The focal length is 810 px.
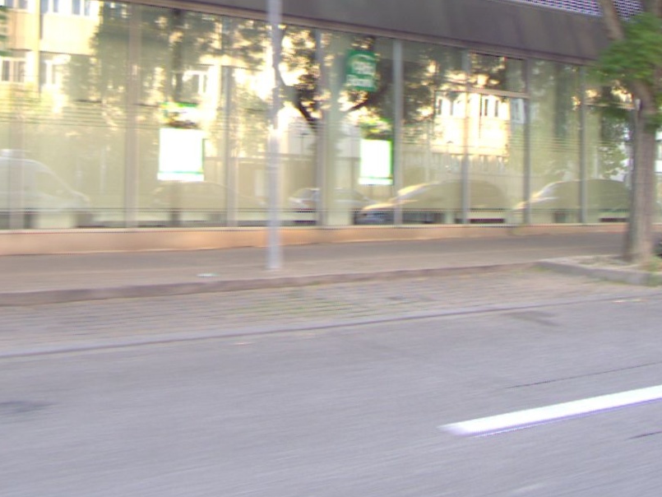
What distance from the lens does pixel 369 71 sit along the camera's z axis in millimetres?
15167

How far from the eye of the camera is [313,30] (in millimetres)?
14379

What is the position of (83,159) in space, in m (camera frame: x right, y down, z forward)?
(-3.74, -1.28, 11.82)

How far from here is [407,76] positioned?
1777 centimetres

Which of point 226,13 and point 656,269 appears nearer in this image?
point 656,269

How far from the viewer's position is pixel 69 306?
27.5ft

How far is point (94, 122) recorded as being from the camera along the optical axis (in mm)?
13475

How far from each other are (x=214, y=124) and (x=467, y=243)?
4970mm

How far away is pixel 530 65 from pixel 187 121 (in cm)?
892

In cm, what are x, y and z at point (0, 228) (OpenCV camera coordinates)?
(-471, -25, 1105)

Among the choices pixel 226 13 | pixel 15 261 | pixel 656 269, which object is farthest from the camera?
pixel 226 13

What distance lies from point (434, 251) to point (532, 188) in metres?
6.11

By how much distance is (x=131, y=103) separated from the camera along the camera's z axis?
40.2 feet

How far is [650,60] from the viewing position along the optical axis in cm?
1256

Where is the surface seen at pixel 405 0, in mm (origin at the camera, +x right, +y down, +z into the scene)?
(1257, -4124, 14093)

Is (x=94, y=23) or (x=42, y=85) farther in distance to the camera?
(x=94, y=23)

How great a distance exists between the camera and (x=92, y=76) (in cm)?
1324

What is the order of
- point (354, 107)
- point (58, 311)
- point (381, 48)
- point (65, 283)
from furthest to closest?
point (354, 107), point (381, 48), point (65, 283), point (58, 311)

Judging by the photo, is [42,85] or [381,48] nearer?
[42,85]

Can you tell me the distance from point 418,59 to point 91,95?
283 inches

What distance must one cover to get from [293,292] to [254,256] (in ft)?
6.49

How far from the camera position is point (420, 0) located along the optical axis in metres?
14.1

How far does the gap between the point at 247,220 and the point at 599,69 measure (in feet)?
21.5
